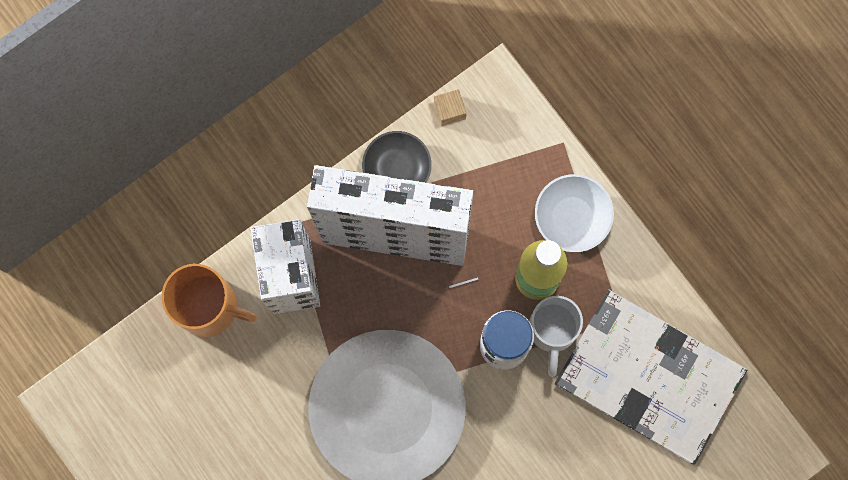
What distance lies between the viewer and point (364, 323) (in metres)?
2.20

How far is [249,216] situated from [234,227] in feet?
0.11

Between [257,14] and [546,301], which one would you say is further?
[257,14]

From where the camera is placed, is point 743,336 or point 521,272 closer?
point 521,272

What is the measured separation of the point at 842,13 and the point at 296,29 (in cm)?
100.6

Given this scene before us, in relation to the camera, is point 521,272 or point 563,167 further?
point 563,167

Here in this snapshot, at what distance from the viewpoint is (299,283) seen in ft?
6.70

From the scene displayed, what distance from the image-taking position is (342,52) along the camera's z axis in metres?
2.98

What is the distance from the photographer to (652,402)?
2165 millimetres

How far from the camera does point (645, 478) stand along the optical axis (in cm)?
216.8

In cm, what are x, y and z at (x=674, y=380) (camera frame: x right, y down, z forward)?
(33.4, 18.7, 217.0)

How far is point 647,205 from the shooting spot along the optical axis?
115.50 inches

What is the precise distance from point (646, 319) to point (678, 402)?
118mm

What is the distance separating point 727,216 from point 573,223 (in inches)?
31.11

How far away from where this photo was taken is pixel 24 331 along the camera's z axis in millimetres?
2909

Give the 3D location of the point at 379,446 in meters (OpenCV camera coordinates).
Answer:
(-0.059, 0.276, 2.173)

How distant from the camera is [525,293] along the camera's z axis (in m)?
2.18
